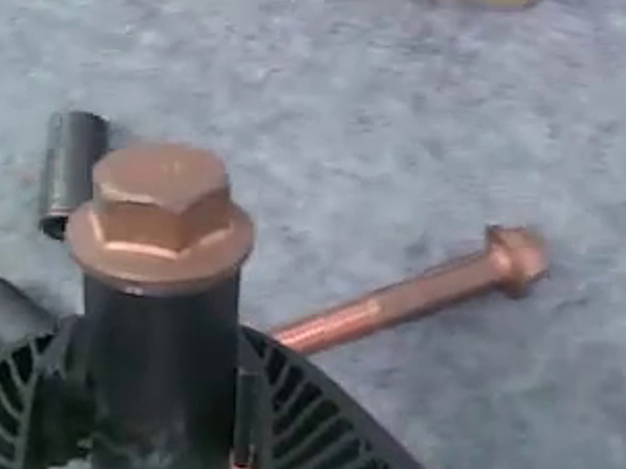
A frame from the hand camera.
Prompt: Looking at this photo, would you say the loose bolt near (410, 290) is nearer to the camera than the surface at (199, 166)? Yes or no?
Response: no

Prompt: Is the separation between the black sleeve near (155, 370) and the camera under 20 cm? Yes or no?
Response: yes

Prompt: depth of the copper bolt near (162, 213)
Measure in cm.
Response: Its depth is about 10.2 cm.

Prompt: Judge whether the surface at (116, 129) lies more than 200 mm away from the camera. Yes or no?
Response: yes

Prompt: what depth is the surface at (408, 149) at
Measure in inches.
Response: 11.0 in or so.

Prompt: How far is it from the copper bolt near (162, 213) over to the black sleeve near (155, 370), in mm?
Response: It comes to 21 mm.

